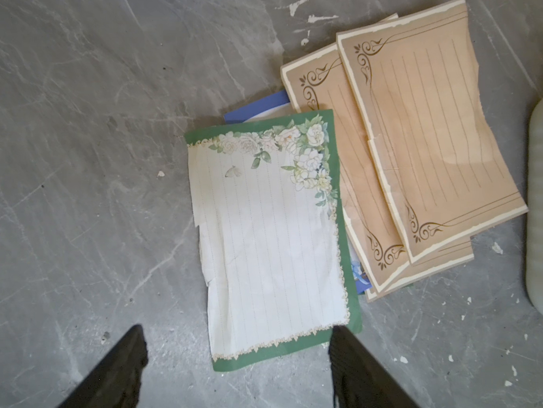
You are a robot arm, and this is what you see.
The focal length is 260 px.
Must the jaws be moved left so they line up with the tan stationery paper at [449, 189]? Yes or no?
Answer:
No.
For this image, determine the depth of the tan stationery paper at [449, 189]. [cm]
Answer:
23.2 cm.
